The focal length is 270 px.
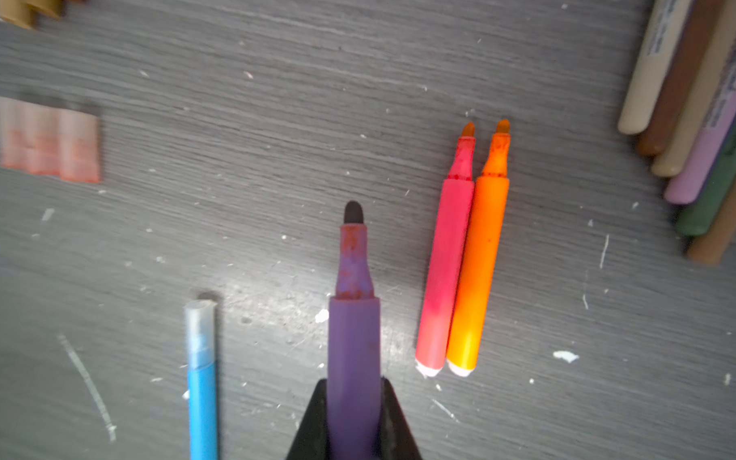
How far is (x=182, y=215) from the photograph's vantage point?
0.159 m

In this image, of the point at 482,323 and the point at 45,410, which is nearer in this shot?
the point at 482,323

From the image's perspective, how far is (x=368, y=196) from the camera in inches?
5.88

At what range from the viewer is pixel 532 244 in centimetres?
14.7

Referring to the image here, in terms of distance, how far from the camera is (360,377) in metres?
0.071

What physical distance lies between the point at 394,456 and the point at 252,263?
0.126 m

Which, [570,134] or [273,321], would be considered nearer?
[570,134]

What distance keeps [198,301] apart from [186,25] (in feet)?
0.476

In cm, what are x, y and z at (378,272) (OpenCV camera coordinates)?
(0.5, 2.3, 15.5)

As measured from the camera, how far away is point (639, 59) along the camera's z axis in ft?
0.431

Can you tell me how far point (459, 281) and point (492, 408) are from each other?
8.0cm

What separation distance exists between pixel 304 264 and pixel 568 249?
0.465ft

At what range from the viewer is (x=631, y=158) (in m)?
0.138

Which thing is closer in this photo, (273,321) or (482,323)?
(482,323)

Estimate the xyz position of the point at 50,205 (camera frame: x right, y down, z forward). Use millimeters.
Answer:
(-203, -14, 165)

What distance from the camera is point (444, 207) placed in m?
0.135

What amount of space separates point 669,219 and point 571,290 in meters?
0.054

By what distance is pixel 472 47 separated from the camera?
0.137m

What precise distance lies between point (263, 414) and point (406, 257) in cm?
13.3

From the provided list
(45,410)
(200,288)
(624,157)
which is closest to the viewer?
(624,157)

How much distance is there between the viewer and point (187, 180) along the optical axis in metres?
0.156

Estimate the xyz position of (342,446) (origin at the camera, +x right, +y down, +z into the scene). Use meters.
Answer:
(-0.006, 0.049, 0.065)

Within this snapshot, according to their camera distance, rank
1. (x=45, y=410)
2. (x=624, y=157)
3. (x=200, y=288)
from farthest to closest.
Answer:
(x=45, y=410)
(x=200, y=288)
(x=624, y=157)
